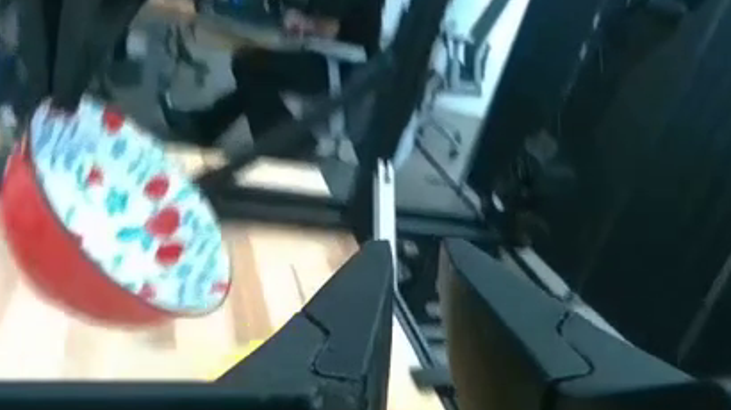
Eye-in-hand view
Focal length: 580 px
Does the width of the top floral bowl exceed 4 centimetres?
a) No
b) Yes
b
